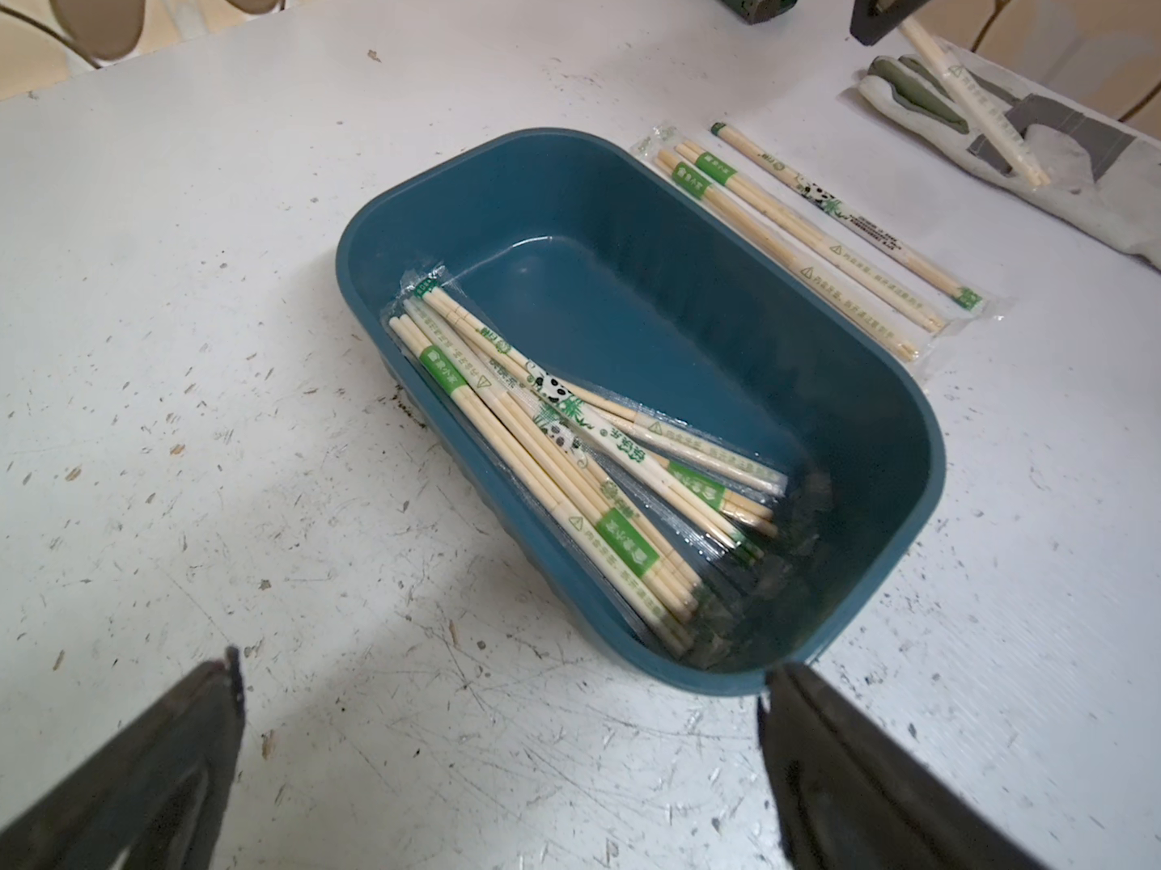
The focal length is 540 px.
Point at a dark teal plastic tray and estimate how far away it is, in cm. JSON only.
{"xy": [584, 255], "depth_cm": 33.0}
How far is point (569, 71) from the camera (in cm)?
44.2
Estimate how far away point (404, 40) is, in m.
0.460
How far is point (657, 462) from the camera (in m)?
0.256
